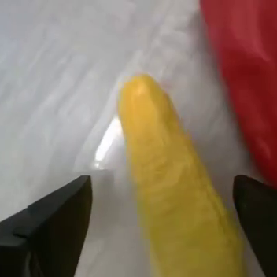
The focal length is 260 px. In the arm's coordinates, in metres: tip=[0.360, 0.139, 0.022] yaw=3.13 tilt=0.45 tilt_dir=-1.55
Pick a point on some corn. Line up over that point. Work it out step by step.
Corn: pixel (176, 196)
Spot straight below the gripper: (162, 187)
Gap right in the image ≈ 0.007 m
Gap up in the image ≈ -0.004 m
Image right, in the arm's axes = (cos(yaw), sin(yaw)) = (cos(3.13), sin(3.13)) = (-1.000, 0.012)
Image up, in the arm's axes = (-sin(yaw), cos(yaw)) = (-0.012, -1.000)
Move = gap right × image right + gap up × image up = 0.007 × (-1.000, 0.012) + (-0.004) × (-0.012, -1.000) = (-0.007, 0.004) m
Goal = tip + move = (0.360, 0.139) + (-0.007, 0.004) = (0.353, 0.143) m
Length of the move = √((-0.007)² + 0.004²) = 0.008 m
Lined up to begin with (within 0.02 m)? 0.008 < 0.02, so yes
